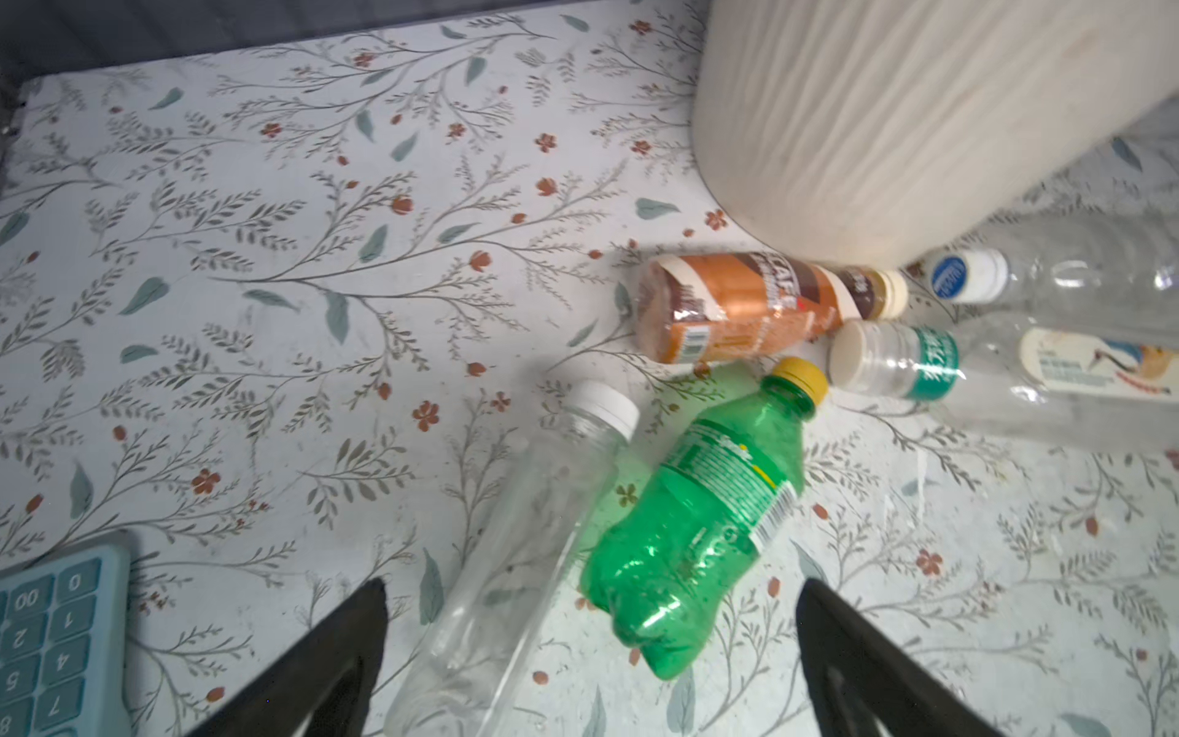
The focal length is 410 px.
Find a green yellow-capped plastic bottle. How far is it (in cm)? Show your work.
Position in the image: (702, 510)
Edge pixels: (621, 640), (801, 359)
Size in the image = √((801 - 621)² + (640 - 359)²) = 334 px
Physical size ≈ 15.6 cm
Depth = focal length · physical size / size in the image = 410 · 15.6 / 334 = 19.1 cm
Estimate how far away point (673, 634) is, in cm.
17.2
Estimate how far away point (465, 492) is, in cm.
23.9
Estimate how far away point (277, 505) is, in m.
0.23
